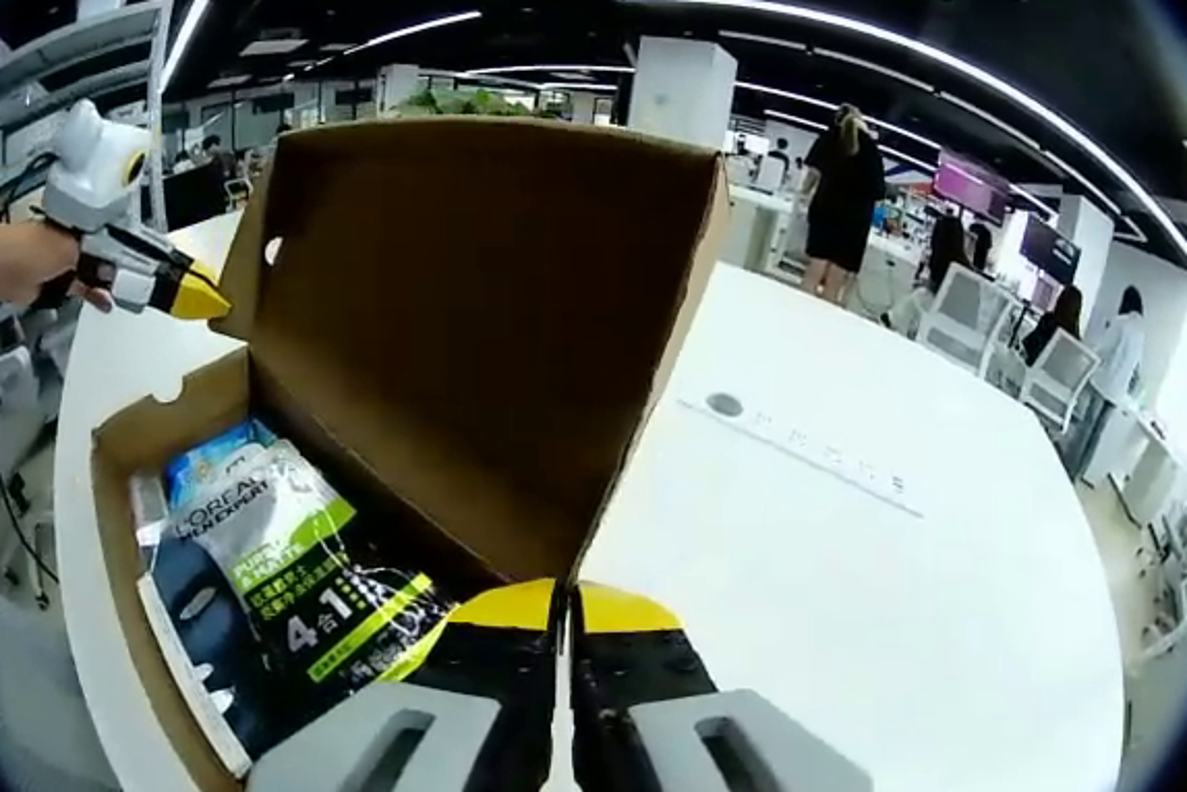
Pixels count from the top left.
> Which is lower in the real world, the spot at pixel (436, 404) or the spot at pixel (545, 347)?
The spot at pixel (436, 404)
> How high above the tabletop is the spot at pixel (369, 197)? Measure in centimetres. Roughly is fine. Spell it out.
Twenty-one centimetres
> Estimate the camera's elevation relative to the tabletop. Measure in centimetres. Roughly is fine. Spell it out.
Twenty-four centimetres
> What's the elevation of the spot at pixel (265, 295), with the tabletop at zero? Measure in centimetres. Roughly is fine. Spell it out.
Thirteen centimetres
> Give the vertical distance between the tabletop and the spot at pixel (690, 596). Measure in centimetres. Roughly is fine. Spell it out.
Zero centimetres
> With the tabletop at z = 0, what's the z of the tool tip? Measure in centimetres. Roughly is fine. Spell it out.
Thirteen centimetres
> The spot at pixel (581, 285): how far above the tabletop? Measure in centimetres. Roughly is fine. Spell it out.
Nineteen centimetres
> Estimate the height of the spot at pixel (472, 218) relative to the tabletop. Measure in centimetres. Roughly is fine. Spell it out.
Twenty-one centimetres
